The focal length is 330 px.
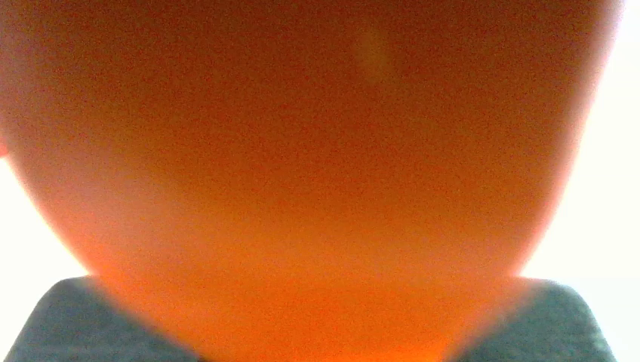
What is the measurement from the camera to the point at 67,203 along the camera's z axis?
0.420 ft

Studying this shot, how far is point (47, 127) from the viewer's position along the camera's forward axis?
4.81 inches

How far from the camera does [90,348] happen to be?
0.100 feet

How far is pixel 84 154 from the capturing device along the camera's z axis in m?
0.125

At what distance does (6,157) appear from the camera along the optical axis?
12.1 centimetres

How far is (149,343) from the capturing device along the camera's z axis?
0.104 feet

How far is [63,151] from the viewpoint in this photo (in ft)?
0.409

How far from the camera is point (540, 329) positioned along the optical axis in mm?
32
